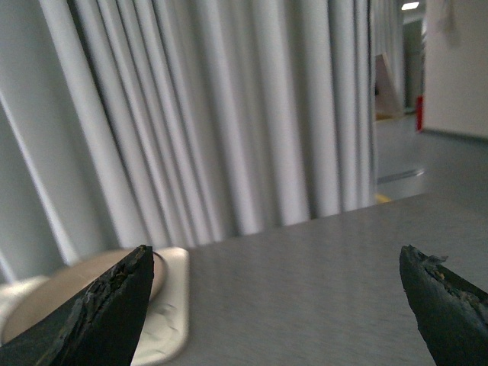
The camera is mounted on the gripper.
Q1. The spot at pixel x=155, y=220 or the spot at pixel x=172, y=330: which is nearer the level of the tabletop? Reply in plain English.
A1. The spot at pixel x=172, y=330 is lower.

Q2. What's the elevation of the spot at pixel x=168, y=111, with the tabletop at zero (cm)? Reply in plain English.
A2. It's 29.6 centimeters up.

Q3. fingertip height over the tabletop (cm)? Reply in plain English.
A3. The drop is 24.7 centimeters.

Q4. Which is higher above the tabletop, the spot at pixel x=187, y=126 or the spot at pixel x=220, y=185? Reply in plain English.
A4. The spot at pixel x=187, y=126 is higher.

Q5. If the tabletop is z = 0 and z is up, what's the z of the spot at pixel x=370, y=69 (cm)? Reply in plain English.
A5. Its height is 29.1 centimeters.

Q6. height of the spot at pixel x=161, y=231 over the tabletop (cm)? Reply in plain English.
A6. Its height is 7.8 centimeters.

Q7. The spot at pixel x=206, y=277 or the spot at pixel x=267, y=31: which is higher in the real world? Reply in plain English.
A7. The spot at pixel x=267, y=31 is higher.

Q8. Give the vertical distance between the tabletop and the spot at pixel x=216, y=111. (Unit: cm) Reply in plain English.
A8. Its height is 27.6 centimeters.

